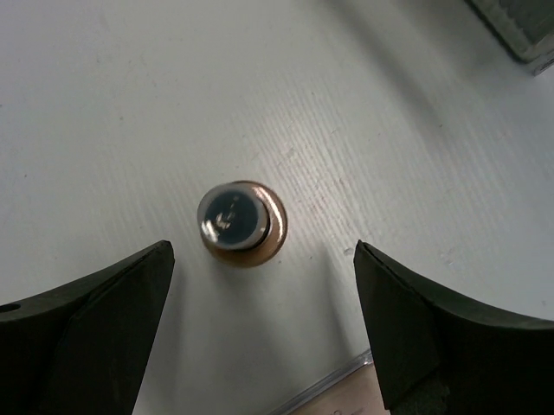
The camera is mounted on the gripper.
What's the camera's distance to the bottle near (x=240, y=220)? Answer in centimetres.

about 10.0 cm

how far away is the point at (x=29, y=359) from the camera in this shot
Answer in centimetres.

about 6.3 cm

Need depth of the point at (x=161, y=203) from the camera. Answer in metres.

about 0.192 m

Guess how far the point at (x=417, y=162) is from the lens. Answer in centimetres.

about 19.6 cm

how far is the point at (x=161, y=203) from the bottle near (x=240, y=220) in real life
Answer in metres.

about 0.107 m

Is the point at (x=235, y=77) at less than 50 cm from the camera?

yes

